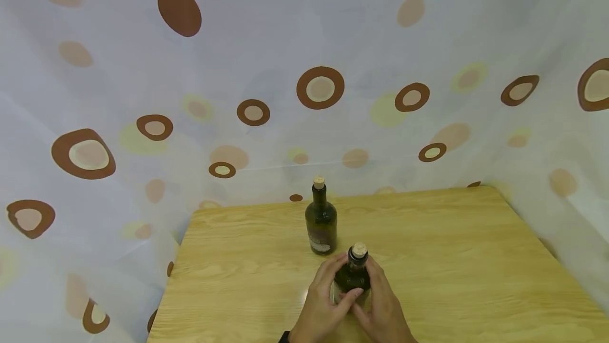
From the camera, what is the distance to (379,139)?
1.999ft

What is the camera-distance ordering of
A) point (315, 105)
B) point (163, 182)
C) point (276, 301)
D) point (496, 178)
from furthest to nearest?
point (496, 178)
point (163, 182)
point (276, 301)
point (315, 105)

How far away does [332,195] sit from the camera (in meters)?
0.794

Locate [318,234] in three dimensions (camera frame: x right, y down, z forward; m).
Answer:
(0.047, 0.164, 0.561)

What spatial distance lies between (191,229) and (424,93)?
0.769m

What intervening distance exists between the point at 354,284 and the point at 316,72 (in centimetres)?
45.0

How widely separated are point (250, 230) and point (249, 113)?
0.397 m

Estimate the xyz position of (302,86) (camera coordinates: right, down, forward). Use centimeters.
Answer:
(0.7, -19.9, 49.1)

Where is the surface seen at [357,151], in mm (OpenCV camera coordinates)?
(158, -63, 637)

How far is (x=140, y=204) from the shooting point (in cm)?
59.4

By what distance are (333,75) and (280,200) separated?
1.527 feet

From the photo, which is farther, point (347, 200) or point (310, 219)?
point (347, 200)

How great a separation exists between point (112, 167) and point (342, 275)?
1.594ft

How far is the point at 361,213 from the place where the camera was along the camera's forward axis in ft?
2.421

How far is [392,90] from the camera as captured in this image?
19.81 inches

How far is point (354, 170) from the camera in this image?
69.1cm

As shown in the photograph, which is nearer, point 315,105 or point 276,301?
point 315,105

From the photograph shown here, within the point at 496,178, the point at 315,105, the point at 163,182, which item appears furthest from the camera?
the point at 496,178

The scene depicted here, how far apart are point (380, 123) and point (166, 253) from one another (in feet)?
2.248

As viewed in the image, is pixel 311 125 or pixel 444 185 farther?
pixel 444 185

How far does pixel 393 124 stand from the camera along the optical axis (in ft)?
1.885

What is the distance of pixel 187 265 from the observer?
0.667 m

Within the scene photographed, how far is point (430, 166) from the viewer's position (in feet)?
2.254
